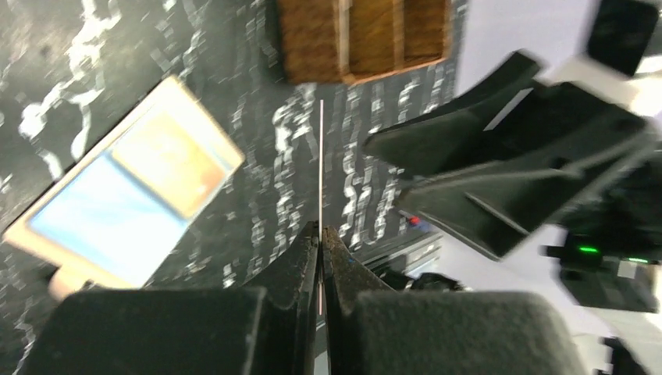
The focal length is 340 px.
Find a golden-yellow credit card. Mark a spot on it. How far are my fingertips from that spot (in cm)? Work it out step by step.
Where the fingertips would meet: at (319, 230), depth ≈ 14.9 cm
Golden-yellow credit card: at (157, 151), depth ≈ 27.4 cm
Ahead = object depth − fingertip depth = 27.4 − 14.9 = 12.5 cm
Right of the fingertips ≈ -13.4 cm
Down from the fingertips ≈ -4.9 cm
Straight-line distance = √(ahead² + right² + down²) = √(12.5² + (-13.4)² + (-4.9)²) = 19.0 cm
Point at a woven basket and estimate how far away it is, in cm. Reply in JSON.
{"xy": [354, 42], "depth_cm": 42.1}
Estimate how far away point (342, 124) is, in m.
0.469
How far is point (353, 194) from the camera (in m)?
0.525
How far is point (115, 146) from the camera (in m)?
0.250
